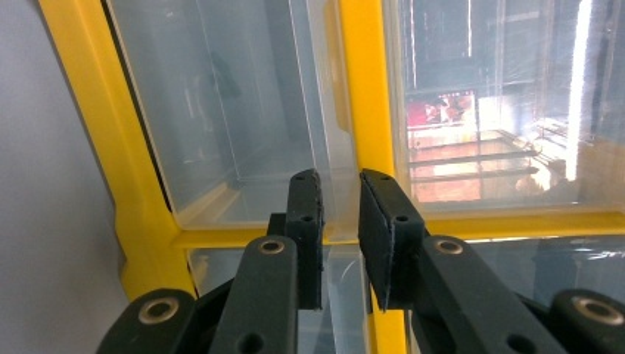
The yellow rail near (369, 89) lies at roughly 8.3cm from the camera.
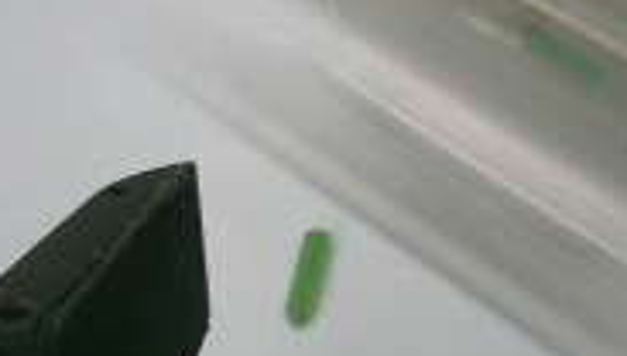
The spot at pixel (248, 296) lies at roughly 20.2cm from the camera.
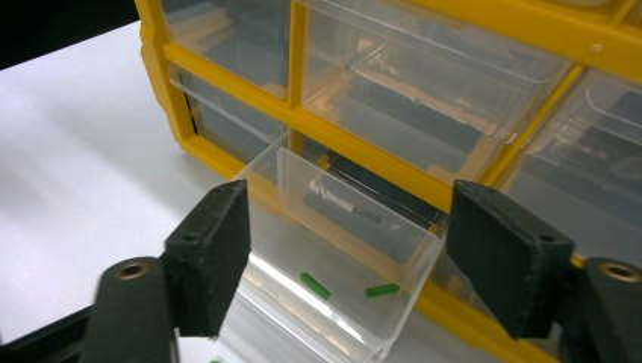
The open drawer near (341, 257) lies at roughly 27.7cm from the camera.
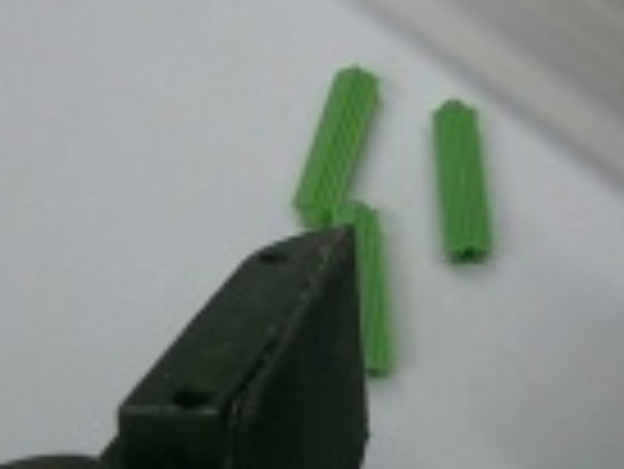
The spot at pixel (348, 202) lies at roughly 14.8cm from the camera.
